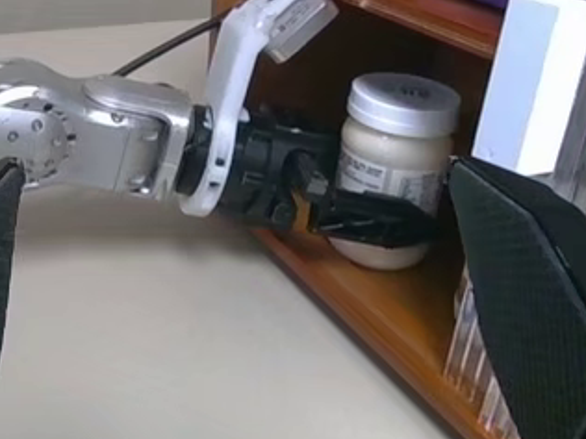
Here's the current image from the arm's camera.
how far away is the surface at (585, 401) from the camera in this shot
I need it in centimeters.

~7.9 cm.

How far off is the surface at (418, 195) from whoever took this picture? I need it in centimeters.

~36.2 cm.

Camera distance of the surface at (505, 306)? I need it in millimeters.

~97 mm.

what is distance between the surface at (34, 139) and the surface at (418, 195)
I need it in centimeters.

~18.0 cm.

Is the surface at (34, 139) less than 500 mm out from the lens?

Yes.

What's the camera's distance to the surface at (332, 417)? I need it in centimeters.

~34.1 cm.

